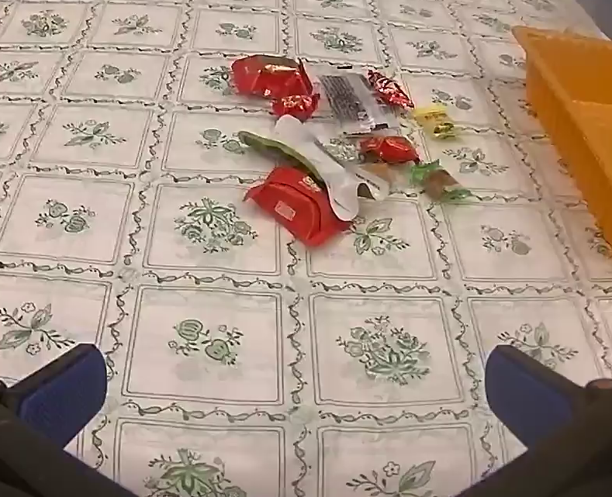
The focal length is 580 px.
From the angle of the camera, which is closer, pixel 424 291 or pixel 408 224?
pixel 424 291

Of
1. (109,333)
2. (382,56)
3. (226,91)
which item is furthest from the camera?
(382,56)

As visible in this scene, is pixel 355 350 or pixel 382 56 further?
pixel 382 56

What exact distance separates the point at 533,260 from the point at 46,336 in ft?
1.063

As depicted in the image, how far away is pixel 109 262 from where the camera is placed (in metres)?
0.347

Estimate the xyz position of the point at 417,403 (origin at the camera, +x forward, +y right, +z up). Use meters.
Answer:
(0.310, 0.062, -0.086)

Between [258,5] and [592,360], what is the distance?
0.482 m

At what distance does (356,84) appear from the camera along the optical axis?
47.3 cm

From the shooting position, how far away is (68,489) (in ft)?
0.211

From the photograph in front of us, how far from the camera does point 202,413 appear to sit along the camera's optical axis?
0.292 m

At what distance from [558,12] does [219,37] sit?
1.583 ft

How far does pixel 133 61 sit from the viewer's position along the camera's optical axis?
19.55 inches

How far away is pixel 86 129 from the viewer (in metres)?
0.425

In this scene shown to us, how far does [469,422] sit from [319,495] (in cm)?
9.3

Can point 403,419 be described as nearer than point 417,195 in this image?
Yes

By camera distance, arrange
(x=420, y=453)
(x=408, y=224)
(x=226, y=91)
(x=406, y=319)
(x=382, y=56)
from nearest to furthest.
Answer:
(x=420, y=453) < (x=406, y=319) < (x=408, y=224) < (x=226, y=91) < (x=382, y=56)

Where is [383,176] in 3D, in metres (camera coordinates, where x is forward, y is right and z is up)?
(0.415, 0.056, 0.052)

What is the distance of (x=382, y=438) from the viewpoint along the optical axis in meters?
0.294

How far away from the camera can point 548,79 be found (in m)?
0.445

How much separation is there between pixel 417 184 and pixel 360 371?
6.73 inches

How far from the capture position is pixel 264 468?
0.277 metres

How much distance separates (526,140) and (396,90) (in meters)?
0.128

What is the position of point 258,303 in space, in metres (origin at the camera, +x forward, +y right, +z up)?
(0.342, -0.028, -0.033)
